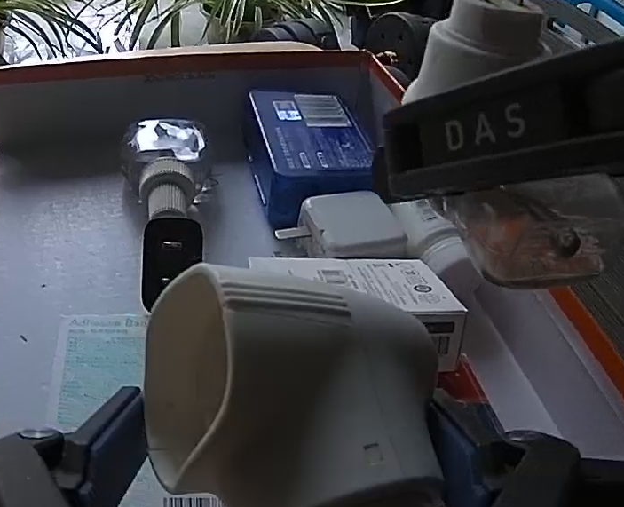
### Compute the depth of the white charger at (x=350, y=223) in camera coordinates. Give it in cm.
Approx. 29.4 centimeters.

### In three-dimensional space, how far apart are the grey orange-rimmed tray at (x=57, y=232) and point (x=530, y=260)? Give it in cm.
Approx. 22.3 centimeters.

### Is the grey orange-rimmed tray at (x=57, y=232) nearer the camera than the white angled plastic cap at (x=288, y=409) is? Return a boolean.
False

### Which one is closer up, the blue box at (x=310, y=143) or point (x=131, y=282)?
Point (x=131, y=282).

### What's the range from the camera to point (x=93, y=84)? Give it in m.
Approx. 0.343 meters.

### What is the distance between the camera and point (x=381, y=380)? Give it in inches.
Approx. 4.9 inches.

